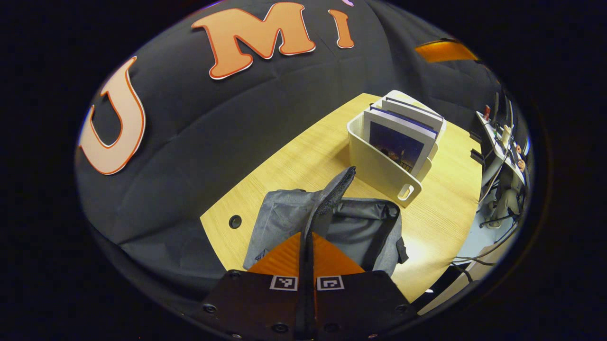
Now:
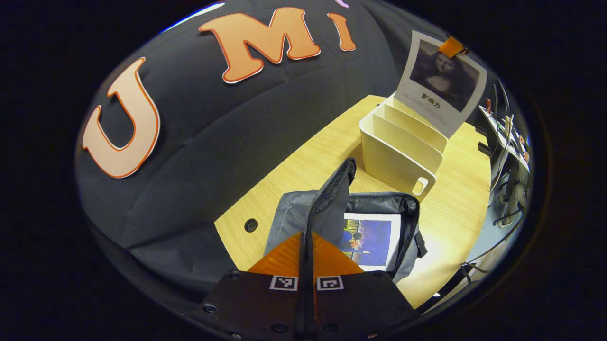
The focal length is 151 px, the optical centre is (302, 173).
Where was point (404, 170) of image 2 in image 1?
[390, 175]
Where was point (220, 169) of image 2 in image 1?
[205, 166]
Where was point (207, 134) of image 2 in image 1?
[192, 130]
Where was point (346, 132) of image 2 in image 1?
[335, 130]
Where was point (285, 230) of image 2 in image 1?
[269, 230]
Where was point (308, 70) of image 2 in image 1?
[300, 67]
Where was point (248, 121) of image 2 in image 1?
[234, 117]
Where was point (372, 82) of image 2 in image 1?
[367, 80]
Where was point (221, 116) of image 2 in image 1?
[207, 113]
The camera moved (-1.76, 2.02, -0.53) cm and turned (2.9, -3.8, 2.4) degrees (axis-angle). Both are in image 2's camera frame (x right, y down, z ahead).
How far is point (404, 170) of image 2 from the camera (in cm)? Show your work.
In image 1: (390, 175)
Lens distortion: too large to triangulate
Estimated depth ≈ 31.2 cm
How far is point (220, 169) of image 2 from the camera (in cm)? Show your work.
In image 1: (205, 166)
Lens distortion: too large to triangulate
Estimated depth ≈ 43.2 cm
